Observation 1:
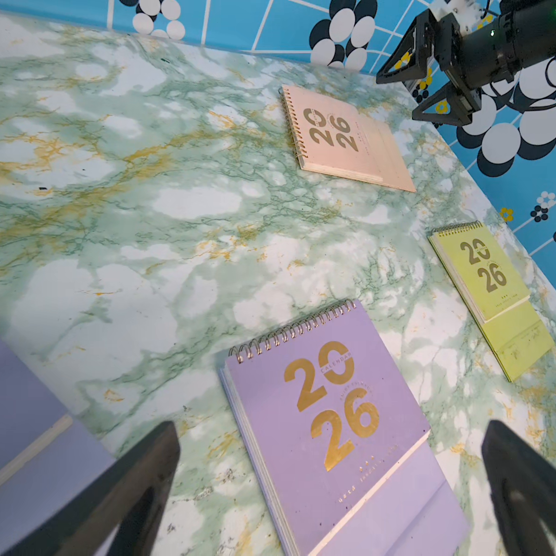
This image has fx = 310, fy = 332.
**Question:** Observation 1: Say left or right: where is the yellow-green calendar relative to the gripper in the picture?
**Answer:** Right.

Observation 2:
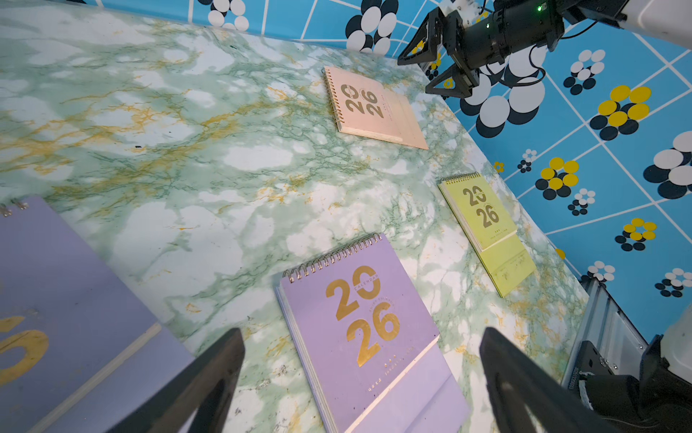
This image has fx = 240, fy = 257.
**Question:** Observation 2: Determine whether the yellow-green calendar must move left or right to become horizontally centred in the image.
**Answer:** Left.

